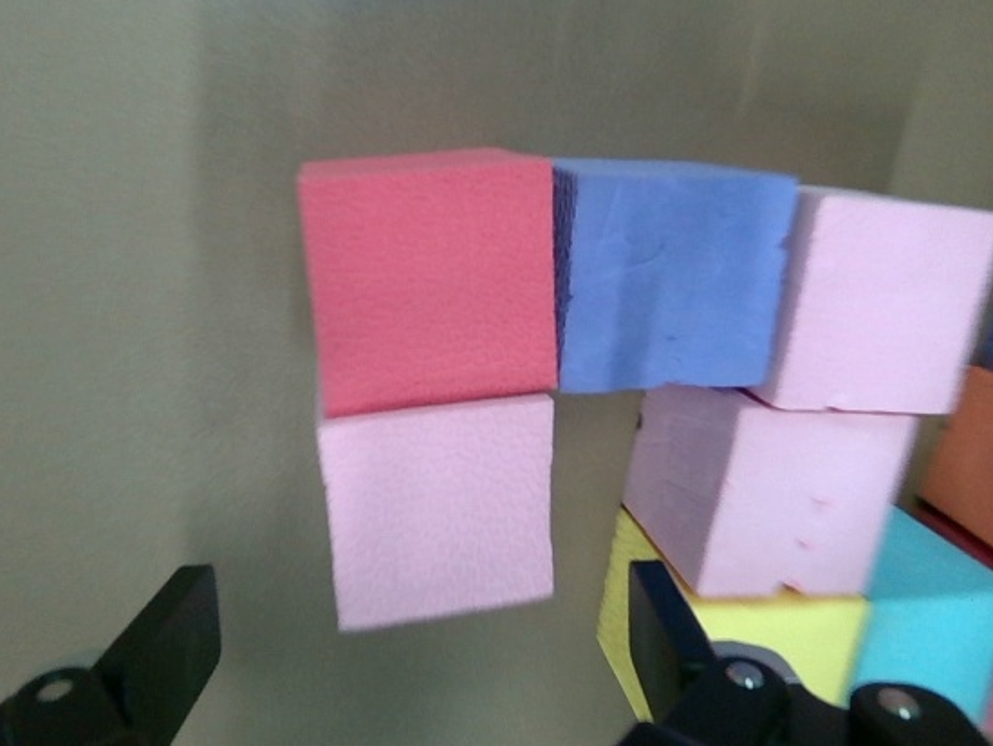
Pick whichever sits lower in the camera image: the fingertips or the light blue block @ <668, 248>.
the fingertips
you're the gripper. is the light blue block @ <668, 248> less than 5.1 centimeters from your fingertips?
nope
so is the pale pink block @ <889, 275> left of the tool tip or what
nope
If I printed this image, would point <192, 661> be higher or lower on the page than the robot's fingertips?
lower
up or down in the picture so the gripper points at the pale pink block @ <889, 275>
up
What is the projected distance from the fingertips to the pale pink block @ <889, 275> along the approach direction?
roughly 3 centimeters
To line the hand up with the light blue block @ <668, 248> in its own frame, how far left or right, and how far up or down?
right 6 centimeters and up 7 centimeters
